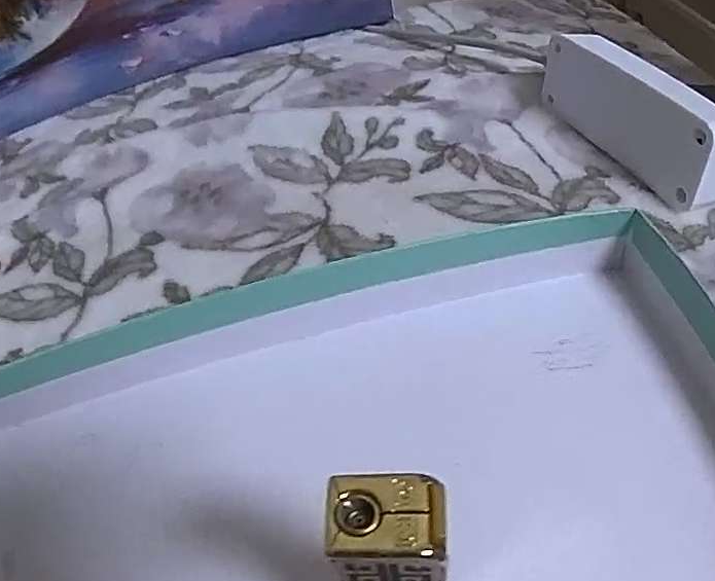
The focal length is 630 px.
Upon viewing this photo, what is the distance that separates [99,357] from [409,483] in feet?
0.50

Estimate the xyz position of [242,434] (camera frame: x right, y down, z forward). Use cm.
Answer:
(-3.9, 4.8, 20.7)

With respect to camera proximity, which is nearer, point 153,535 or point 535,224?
point 153,535

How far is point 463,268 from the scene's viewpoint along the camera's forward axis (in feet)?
0.76

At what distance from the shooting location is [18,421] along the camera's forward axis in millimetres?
220

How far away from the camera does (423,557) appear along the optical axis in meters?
0.10

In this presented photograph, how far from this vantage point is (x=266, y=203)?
29.8 cm

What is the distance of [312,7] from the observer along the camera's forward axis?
0.42 m

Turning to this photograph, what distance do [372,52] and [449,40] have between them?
0.174ft

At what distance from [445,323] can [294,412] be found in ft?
0.21

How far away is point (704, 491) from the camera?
0.18m

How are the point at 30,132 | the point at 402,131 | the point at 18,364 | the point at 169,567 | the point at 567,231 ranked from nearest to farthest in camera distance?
the point at 169,567 → the point at 18,364 → the point at 567,231 → the point at 402,131 → the point at 30,132

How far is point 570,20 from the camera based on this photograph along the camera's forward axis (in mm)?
438

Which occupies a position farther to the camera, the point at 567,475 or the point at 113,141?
the point at 113,141

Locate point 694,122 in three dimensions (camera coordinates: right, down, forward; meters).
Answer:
(0.147, -0.083, 0.248)

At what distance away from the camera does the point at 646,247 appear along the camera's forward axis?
0.742ft

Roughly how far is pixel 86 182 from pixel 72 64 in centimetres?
12.8

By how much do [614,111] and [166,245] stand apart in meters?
0.23

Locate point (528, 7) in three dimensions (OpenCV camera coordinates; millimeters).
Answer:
(132, -232, 458)

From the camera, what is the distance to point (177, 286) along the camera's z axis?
26.6 centimetres

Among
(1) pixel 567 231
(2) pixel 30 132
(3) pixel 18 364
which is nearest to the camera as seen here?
(3) pixel 18 364

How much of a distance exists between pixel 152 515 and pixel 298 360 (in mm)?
75

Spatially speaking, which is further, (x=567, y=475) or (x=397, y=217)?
(x=397, y=217)
